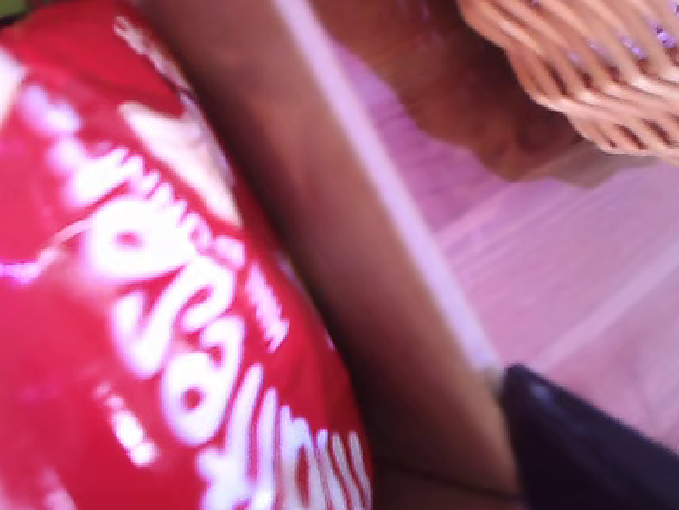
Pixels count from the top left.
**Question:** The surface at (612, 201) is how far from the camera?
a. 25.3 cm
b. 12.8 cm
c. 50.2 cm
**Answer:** a

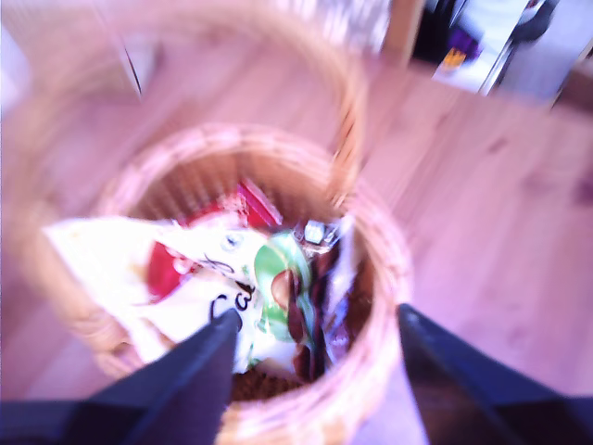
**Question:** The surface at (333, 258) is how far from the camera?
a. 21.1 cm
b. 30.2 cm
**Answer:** b

